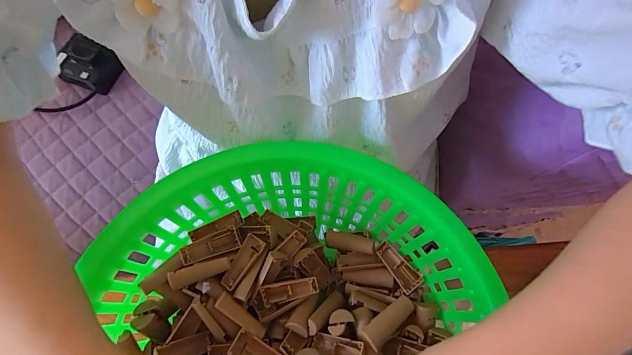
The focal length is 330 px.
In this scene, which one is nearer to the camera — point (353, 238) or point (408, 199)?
point (408, 199)

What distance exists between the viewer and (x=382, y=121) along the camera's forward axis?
0.27 meters

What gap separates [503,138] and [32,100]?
0.41 metres

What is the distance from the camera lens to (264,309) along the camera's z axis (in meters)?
0.30

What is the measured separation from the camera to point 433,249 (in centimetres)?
27.7

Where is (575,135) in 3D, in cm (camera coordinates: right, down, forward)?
(22.1, -3.6, 27.7)

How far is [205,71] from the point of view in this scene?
9.56 inches

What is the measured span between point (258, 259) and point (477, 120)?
293 millimetres

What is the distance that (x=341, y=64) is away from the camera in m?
0.24

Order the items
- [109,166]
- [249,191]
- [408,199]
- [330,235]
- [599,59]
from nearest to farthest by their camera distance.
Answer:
[599,59], [408,199], [249,191], [330,235], [109,166]

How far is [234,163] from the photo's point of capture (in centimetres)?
28.0

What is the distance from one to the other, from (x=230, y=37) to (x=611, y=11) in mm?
204

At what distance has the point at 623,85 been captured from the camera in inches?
6.33

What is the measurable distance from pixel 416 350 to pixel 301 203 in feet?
0.54

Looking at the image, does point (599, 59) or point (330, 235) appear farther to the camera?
point (330, 235)

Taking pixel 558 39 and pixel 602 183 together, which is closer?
pixel 558 39

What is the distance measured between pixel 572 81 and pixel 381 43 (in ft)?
0.36

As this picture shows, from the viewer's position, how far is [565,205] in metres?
0.46

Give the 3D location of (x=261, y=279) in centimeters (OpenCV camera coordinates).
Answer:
(-4.8, 8.9, 29.4)

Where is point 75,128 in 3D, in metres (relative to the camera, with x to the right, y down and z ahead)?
(-0.354, -0.073, 0.494)

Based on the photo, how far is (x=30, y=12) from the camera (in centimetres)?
18.6

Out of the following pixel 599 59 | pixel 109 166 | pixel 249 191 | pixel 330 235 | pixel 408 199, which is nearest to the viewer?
pixel 599 59

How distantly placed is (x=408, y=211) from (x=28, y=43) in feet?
0.94
